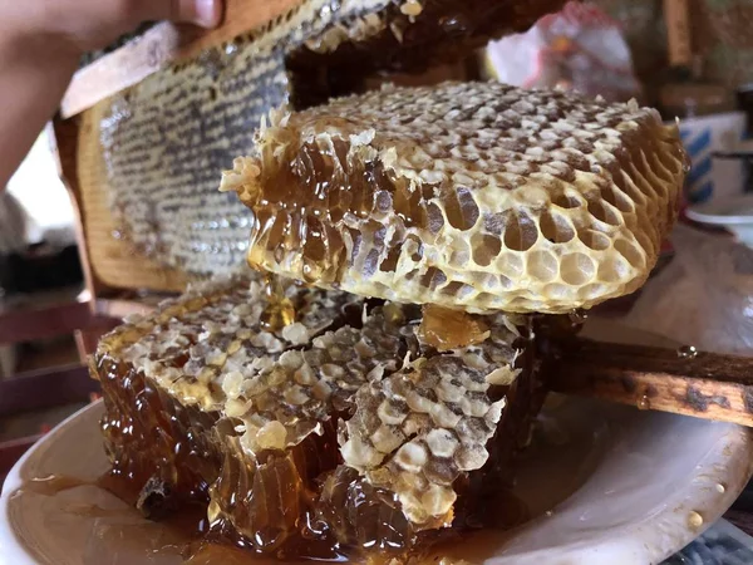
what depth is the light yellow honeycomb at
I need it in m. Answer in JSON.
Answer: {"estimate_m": 0.185}
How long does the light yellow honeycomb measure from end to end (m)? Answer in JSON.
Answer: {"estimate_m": 0.085}
